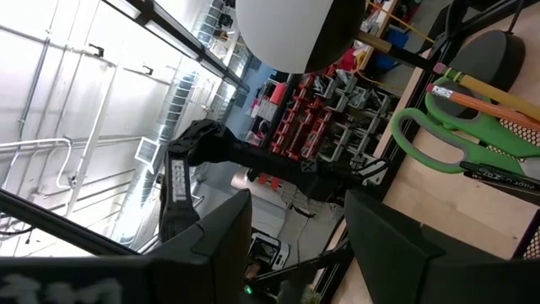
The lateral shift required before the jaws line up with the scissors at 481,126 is 14.4 centimetres right.
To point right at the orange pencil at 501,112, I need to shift 14.7 centimetres right and 1.7 centimetres up.
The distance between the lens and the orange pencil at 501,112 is 18.6 centimetres.
